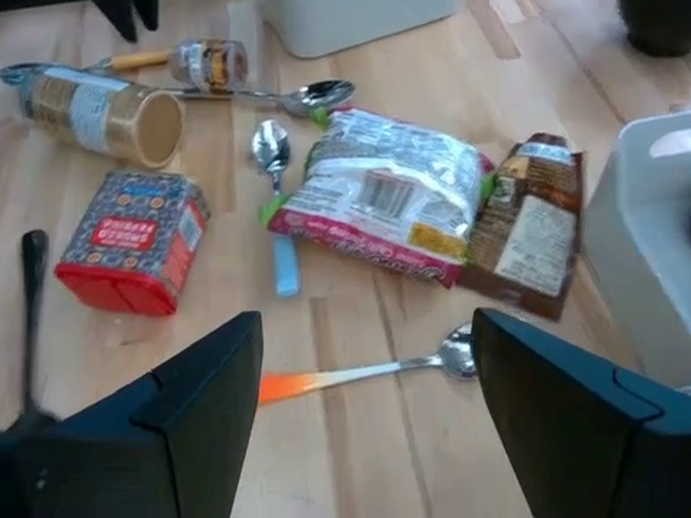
<question>How far from the spot at pixel [668, 108] is the spot at pixel [687, 120] in centimeters?</question>
<answer>14.5 centimeters</answer>
<question>Who's closer to the camera, the spot at pixel [7, 160] or the spot at pixel [687, 120]?</question>
<answer>the spot at pixel [687, 120]</answer>
<question>The spot at pixel [491, 91] vs the spot at pixel [478, 475], which is nearer the lens?</question>
<answer>the spot at pixel [478, 475]</answer>
